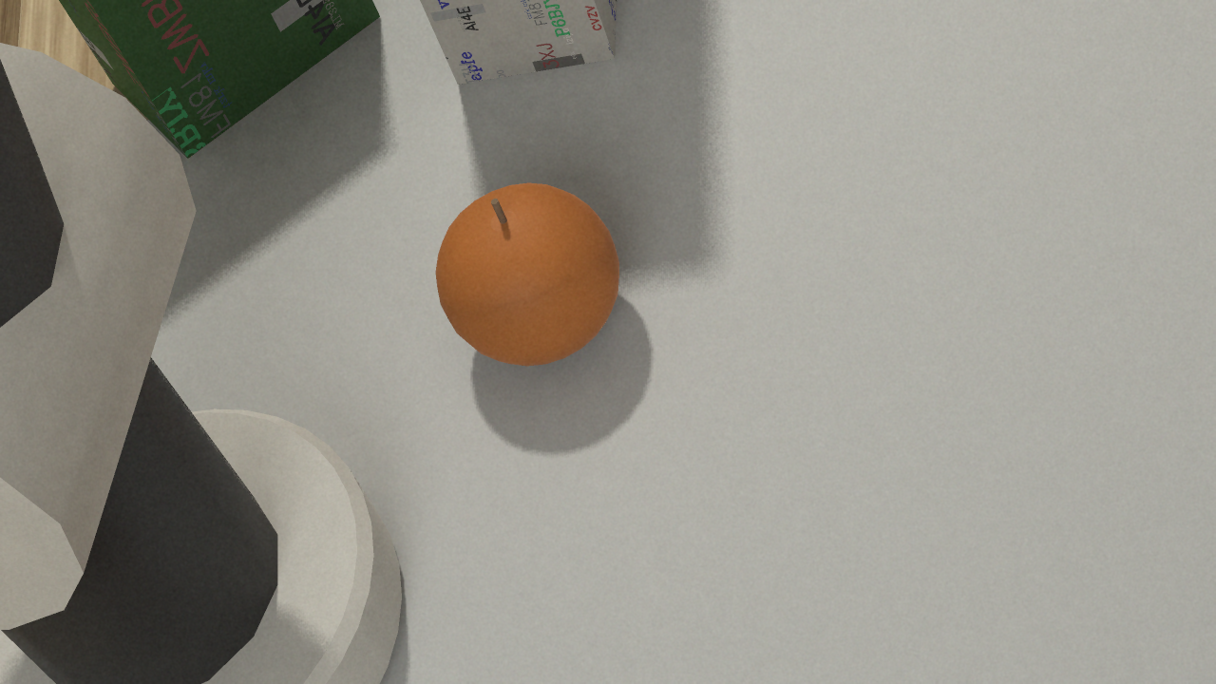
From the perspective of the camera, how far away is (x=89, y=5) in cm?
74.0

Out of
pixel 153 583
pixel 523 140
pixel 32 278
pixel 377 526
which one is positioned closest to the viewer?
pixel 32 278

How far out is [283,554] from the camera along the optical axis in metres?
0.63

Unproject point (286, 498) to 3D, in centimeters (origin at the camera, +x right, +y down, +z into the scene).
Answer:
(-10.4, 5.1, 64.2)

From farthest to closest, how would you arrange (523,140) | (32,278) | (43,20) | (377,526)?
(43,20) > (523,140) > (377,526) > (32,278)

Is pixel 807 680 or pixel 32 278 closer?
pixel 32 278

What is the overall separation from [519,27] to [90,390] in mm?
311

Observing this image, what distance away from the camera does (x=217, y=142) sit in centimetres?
80.5

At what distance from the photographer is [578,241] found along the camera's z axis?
65.7 centimetres

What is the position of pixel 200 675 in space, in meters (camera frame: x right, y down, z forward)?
(-0.124, 0.102, 0.604)

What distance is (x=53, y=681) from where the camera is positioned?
622 mm

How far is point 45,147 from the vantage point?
0.51m

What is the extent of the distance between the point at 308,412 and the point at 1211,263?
0.32 m

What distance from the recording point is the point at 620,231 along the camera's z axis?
28.39 inches

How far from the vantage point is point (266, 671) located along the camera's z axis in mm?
604

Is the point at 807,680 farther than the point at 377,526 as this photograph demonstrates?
No

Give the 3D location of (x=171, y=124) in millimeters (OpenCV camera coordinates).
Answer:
(-174, -86, 788)

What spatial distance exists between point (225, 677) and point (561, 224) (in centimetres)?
18.2

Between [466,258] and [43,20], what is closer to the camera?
[466,258]

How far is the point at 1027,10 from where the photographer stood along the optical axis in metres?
0.73

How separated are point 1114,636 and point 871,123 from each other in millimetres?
225

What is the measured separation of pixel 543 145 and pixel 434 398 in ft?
0.39

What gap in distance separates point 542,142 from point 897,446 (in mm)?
202
